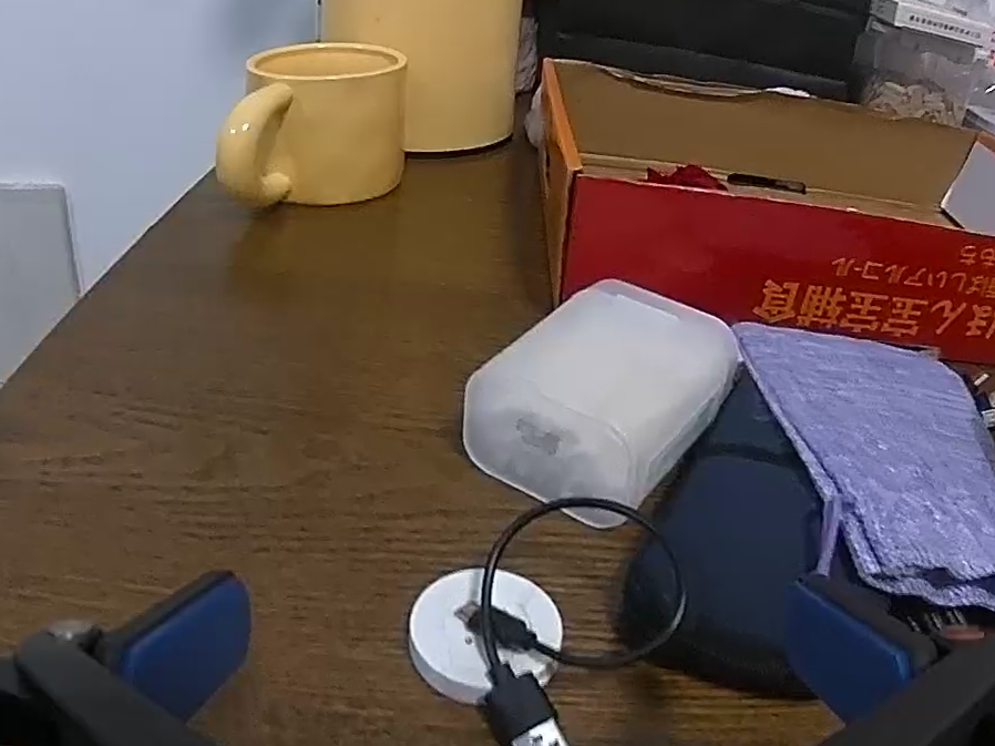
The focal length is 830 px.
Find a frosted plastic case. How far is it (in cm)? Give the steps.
Pixel: (594, 404)
Endpoints: (526, 332), (677, 459)
Size in the image = √((677 − 526)² + (459 − 332)²) = 197 px
True size ≈ 6.4 cm
Depth = focal length × true size ÷ size in the image = 830 × 6.4 ÷ 197 = 27.0 cm
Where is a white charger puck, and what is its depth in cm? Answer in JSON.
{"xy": [440, 643], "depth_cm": 20.2}
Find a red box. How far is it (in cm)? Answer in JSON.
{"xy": [859, 223], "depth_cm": 32.2}
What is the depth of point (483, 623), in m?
0.202
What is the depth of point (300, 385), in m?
0.306
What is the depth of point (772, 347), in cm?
29.3
